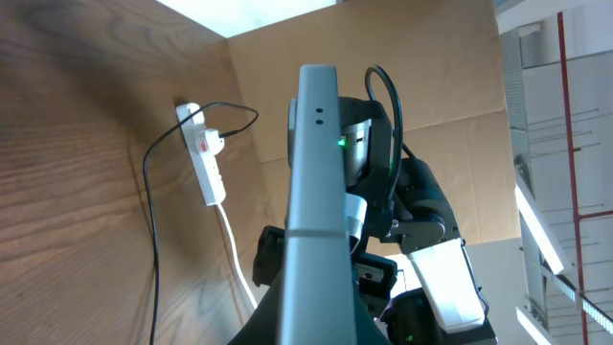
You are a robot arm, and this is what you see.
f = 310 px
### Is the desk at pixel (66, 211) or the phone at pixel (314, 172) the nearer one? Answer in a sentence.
Pretty sure it's the phone.

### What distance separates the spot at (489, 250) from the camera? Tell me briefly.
Approximately 145.0 inches.

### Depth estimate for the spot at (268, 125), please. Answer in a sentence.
I'd estimate 40.8 inches.

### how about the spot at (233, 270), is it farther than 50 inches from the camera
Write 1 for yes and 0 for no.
0

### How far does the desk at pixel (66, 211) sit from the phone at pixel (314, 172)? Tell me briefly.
Looks like 14.3 inches.

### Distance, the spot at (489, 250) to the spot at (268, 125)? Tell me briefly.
Looks like 144.4 inches.

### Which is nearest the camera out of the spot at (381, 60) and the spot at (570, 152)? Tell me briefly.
the spot at (381, 60)

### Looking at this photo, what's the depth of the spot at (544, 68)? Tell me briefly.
112.3 inches, roughly.

